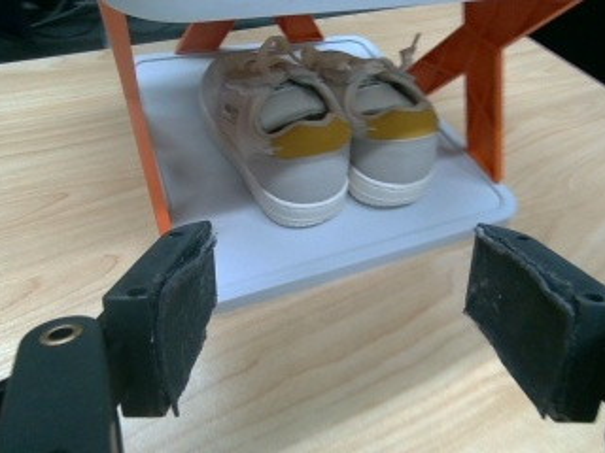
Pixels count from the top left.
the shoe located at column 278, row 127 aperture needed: 3.0 in
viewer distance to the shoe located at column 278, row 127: 9.3 in
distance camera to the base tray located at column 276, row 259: 9.7 in
